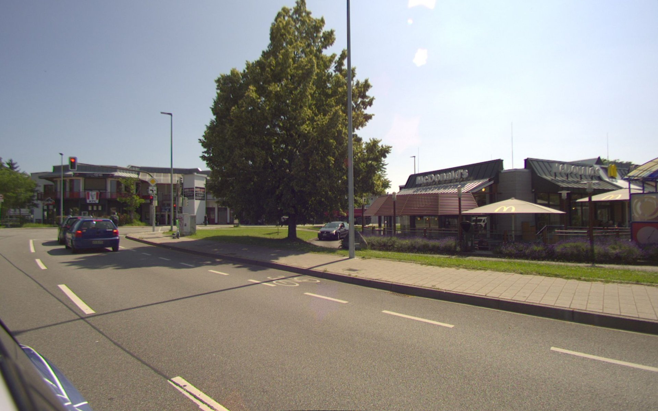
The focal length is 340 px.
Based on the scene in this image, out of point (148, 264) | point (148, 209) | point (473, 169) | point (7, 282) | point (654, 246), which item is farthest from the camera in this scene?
point (148, 209)

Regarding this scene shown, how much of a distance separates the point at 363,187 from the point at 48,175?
63744 mm

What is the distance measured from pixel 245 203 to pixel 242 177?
1.55 m

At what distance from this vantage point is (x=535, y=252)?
1401 centimetres

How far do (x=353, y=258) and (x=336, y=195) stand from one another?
704 centimetres

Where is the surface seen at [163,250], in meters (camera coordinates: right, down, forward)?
(-6.96, 1.95, 14.80)

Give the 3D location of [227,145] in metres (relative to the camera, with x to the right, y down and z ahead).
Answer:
(-4.32, -2.59, 15.35)

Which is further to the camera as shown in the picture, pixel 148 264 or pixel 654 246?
pixel 654 246

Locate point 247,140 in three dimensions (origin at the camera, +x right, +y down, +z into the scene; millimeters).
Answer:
(-3248, -2655, 14599)

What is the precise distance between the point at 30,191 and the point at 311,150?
53.0 m

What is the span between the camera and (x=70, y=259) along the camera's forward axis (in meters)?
11.6

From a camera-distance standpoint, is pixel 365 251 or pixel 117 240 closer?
pixel 365 251

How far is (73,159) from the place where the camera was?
27.3 m

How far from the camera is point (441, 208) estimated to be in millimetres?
21319

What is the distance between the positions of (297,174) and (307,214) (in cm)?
288

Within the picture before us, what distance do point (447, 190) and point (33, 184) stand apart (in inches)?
2115

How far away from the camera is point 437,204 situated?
21.7m

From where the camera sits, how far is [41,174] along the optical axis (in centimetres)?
5723

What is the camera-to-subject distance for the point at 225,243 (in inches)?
648

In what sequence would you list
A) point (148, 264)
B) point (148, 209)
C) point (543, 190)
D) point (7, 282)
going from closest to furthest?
point (7, 282)
point (148, 264)
point (543, 190)
point (148, 209)

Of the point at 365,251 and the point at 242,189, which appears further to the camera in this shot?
the point at 242,189

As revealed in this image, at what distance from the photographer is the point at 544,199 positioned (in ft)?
86.0

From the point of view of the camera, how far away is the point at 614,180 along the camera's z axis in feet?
83.0
